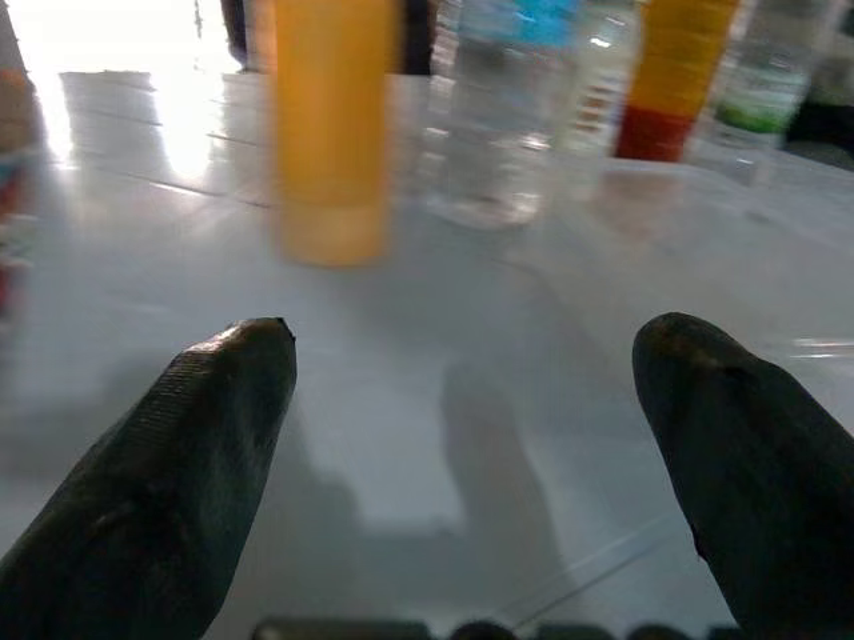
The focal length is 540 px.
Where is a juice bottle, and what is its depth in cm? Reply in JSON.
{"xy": [336, 46], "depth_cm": 19.3}
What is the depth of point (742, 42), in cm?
38.9
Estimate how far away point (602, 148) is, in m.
0.346
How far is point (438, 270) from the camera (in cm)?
25.5
